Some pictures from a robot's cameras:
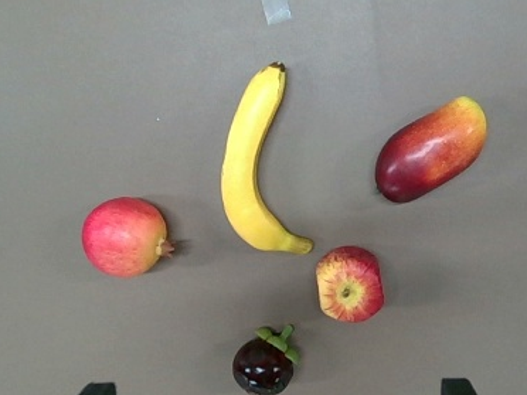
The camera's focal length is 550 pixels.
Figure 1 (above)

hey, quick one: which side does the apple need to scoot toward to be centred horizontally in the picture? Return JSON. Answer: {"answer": "left"}
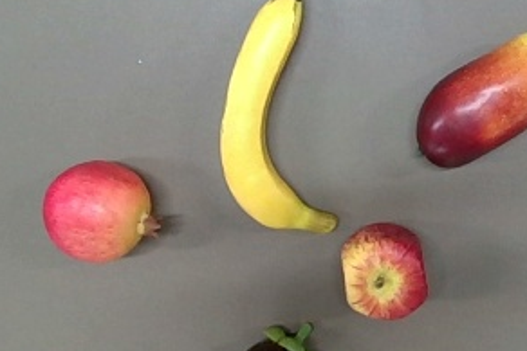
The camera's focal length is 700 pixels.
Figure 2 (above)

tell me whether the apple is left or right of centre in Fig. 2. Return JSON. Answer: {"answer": "right"}
